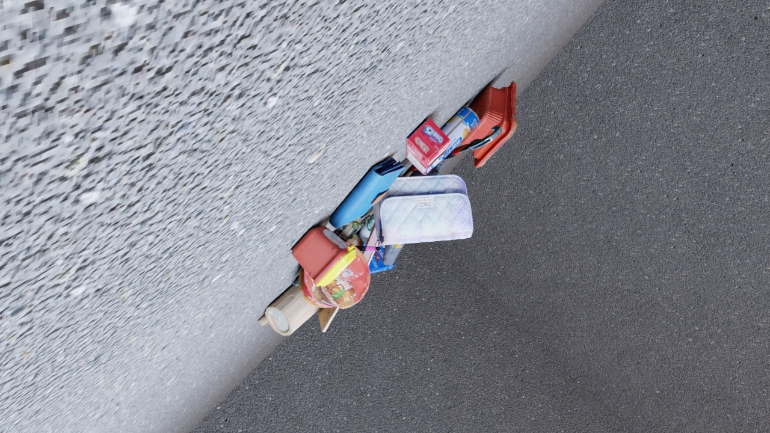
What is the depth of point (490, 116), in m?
1.283
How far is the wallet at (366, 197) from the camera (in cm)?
94.4
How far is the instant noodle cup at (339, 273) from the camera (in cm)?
113.2
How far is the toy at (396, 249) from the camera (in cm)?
136.0
